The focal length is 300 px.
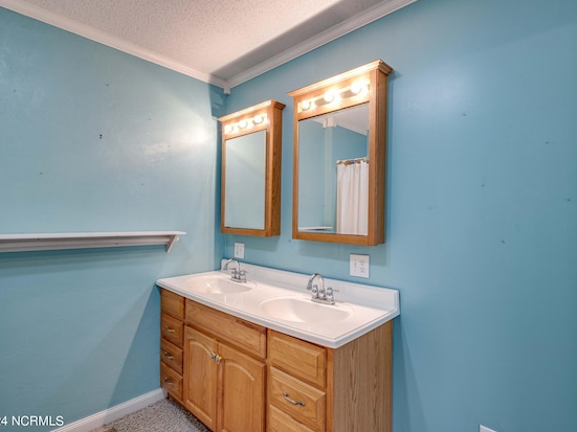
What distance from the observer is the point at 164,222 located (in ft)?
7.27

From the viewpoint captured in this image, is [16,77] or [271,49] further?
[271,49]

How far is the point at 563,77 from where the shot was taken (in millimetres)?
1054

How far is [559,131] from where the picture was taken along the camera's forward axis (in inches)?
41.6

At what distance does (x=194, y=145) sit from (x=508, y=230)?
83.2 inches

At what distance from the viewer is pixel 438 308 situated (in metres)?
1.34

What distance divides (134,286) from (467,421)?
80.1 inches

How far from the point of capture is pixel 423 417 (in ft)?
4.44

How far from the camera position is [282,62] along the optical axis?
6.89ft

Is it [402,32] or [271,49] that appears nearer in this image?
[402,32]

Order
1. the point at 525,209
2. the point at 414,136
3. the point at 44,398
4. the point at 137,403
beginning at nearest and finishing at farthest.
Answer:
1. the point at 525,209
2. the point at 414,136
3. the point at 44,398
4. the point at 137,403

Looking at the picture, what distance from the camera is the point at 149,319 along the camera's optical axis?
215 centimetres

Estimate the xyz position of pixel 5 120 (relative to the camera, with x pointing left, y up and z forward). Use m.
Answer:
(1.47, 0.50, 1.65)

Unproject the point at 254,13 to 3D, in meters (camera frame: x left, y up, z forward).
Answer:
(0.18, 1.13, 1.68)

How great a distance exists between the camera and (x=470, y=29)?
1.28m

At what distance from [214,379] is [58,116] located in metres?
1.74

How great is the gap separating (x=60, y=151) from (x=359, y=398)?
2.05m

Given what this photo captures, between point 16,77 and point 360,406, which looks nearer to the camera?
point 360,406

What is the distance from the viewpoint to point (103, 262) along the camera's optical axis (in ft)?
6.42

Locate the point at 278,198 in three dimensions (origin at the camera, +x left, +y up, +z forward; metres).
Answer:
(0.07, 0.12, 2.10)

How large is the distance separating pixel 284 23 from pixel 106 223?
5.38 ft

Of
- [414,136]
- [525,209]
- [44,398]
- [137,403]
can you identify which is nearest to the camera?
[525,209]

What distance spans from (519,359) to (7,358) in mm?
2442
